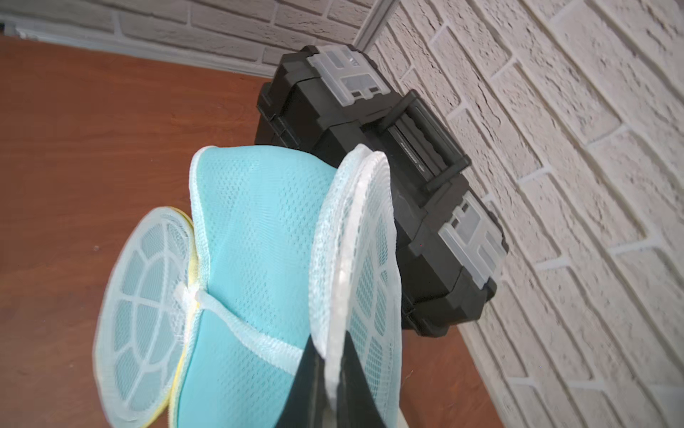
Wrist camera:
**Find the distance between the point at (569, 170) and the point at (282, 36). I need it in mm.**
About 596 mm, straight-line.

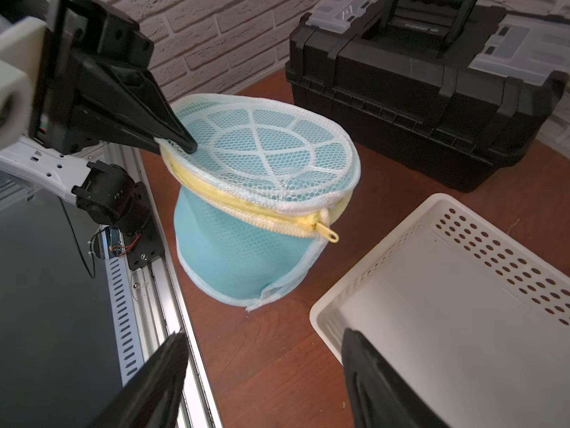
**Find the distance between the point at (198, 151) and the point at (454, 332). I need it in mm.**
About 398 mm, straight-line.

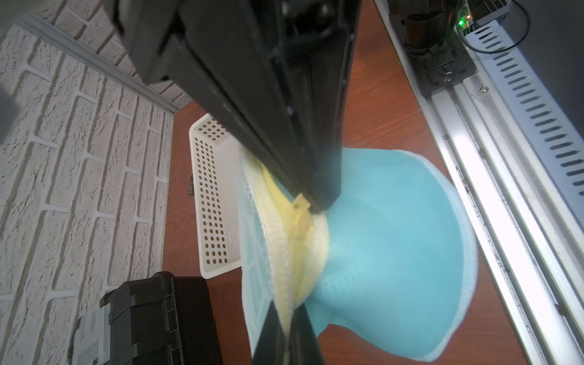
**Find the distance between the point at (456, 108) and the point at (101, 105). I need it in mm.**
About 852 mm, straight-line.

